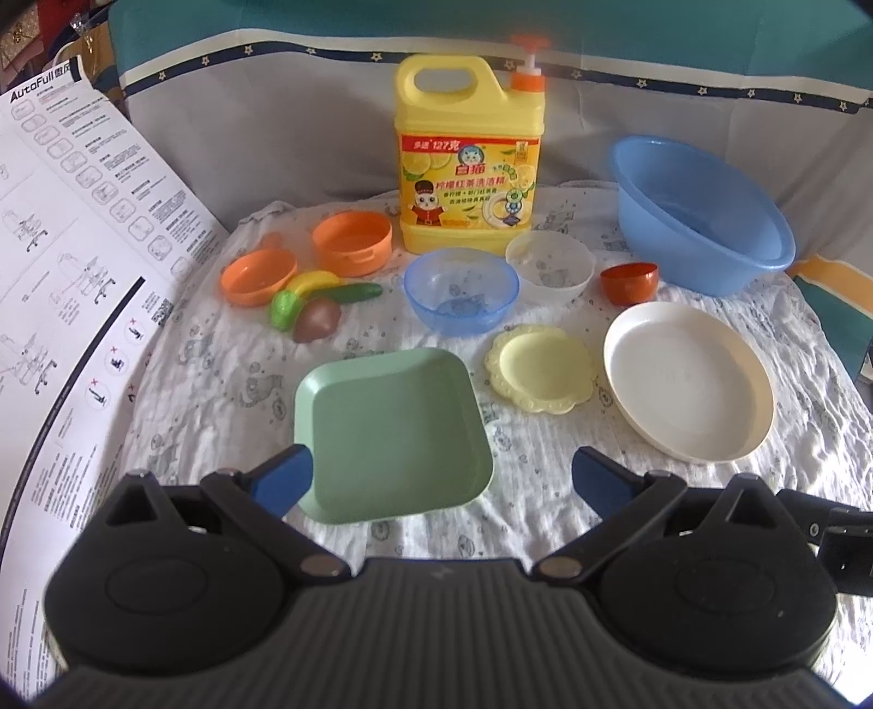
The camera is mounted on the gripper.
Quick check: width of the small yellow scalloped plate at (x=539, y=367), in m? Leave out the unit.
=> 0.10
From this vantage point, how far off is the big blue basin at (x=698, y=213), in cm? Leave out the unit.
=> 51
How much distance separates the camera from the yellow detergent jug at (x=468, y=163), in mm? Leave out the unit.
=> 374
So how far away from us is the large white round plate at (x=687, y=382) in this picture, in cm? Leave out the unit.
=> 34
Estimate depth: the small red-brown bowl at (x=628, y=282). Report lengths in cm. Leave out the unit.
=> 37
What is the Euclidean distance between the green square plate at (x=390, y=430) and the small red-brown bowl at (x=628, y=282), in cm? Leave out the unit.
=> 27
